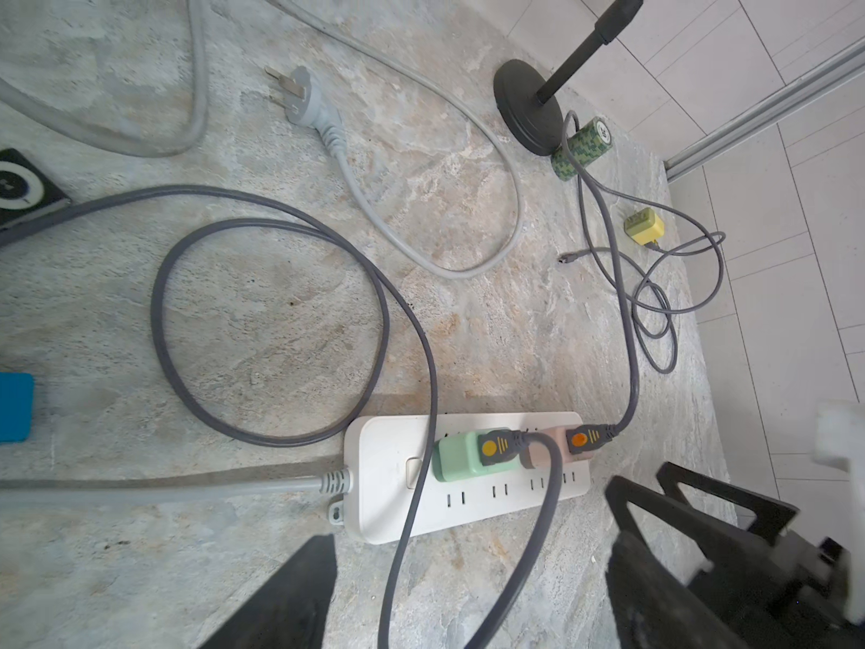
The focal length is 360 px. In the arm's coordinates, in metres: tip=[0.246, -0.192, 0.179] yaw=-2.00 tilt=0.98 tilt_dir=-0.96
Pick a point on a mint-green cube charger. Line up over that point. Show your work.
Mint-green cube charger: at (455, 463)
Spot straight below the gripper: (304, 506)
Offset right in the image ~ 0.072 m
Offset up in the image ~ 0.023 m
Image right, in the arm's axes = (cos(yaw), sin(yaw)) = (cos(-2.00), sin(-2.00)) = (-0.416, -0.909)
Image up, in the arm's axes = (-sin(yaw), cos(yaw)) = (0.909, -0.416)
Move = offset right * image right + offset up * image up = 0.072 * (-0.416, -0.909) + 0.023 * (0.909, -0.416) = (-0.009, -0.075) m
New position = tip + move = (0.246, -0.192) + (-0.009, -0.075) = (0.237, -0.267) m
Length of the move = sqrt((-0.009)**2 + (-0.075)**2) = 0.076 m
Lined up before the move (within 0.02 m)? 0.076 >= 0.02, so no
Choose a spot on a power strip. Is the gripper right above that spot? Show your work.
Power strip: at (378, 449)
Spot straight below the gripper: (304, 506)
Offset right in the image ~ 0.032 m
Offset up in the image ~ 0.031 m
Image right, in the arm's axes = (cos(yaw), sin(yaw)) = (cos(-2.00), sin(-2.00)) = (-0.416, -0.909)
Image up, in the arm's axes = (-sin(yaw), cos(yaw)) = (0.909, -0.416)
Move = offset right * image right + offset up * image up = 0.032 * (-0.416, -0.909) + 0.031 * (0.909, -0.416) = (0.015, -0.042) m
New position = tip + move = (0.246, -0.192) + (0.015, -0.042) = (0.261, -0.234) m
Length of the move = sqrt(0.015**2 + (-0.042)**2) = 0.045 m
Lined up (within 0.02 m)? 0.045 >= 0.02, so no
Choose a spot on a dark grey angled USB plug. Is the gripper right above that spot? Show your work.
Dark grey angled USB plug: at (497, 446)
Spot straight below the gripper: (304, 506)
Offset right in the image ~ 0.087 m
Offset up in the image ~ 0.032 m
Image right, in the arm's axes = (cos(yaw), sin(yaw)) = (cos(-2.00), sin(-2.00)) = (-0.416, -0.909)
Image up, in the arm's axes = (-sin(yaw), cos(yaw)) = (0.909, -0.416)
Move = offset right * image right + offset up * image up = 0.087 * (-0.416, -0.909) + 0.032 * (0.909, -0.416) = (-0.007, -0.092) m
New position = tip + move = (0.246, -0.192) + (-0.007, -0.092) = (0.239, -0.284) m
Length of the move = sqrt((-0.007)**2 + (-0.092)**2) = 0.092 m
Lined up (within 0.02 m)? 0.092 >= 0.02, so no
